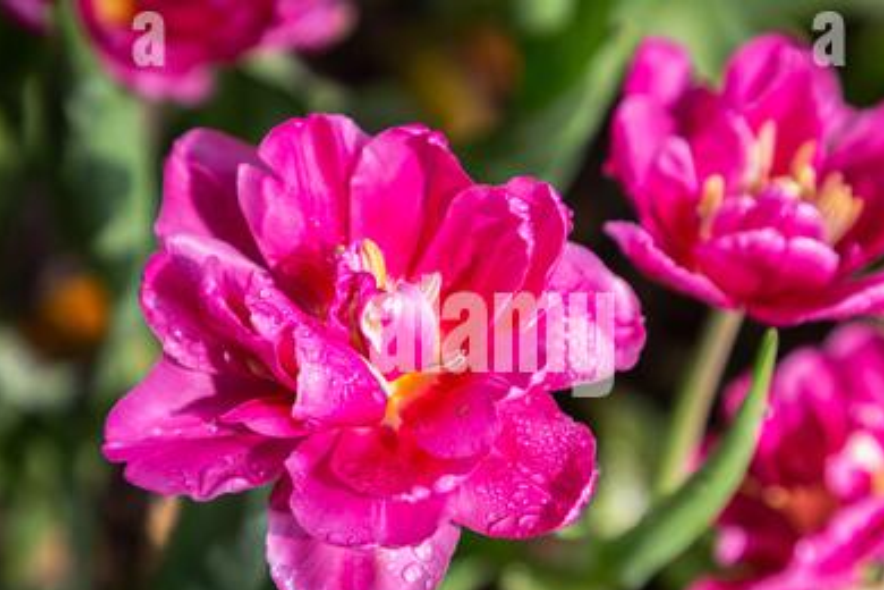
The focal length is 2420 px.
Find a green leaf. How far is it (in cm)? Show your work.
Location: (697, 491)
Edges: (626, 588), (776, 334)
Size in the image = √((776 − 626)² + (588 − 334)²) = 295 px
Real size ≈ 5.4 cm
Depth = focal length × real size ÷ size in the image = 2420 × 5.4 ÷ 295 = 44.3 cm
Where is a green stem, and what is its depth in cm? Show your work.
Location: (697, 398)
Edges: (660, 495), (728, 312)
Size in the image = √((728 − 660)² + (495 − 312)²) = 195 px
Real size ≈ 4.0 cm
Depth = focal length × real size ÷ size in the image = 2420 × 4.0 ÷ 195 = 49.6 cm
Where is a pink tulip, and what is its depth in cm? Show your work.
Location: (318, 380)
Edges: (223, 135), (454, 543)
Size in the image = √((454 − 223)² + (543 − 135)²) = 469 px
Real size ≈ 7.7 cm
Depth = focal length × real size ÷ size in the image = 2420 × 7.7 ÷ 469 = 39.7 cm
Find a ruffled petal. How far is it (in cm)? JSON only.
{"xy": [352, 579], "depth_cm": 39.4}
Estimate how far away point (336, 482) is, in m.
0.386
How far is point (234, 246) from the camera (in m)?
0.413
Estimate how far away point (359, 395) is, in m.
0.386
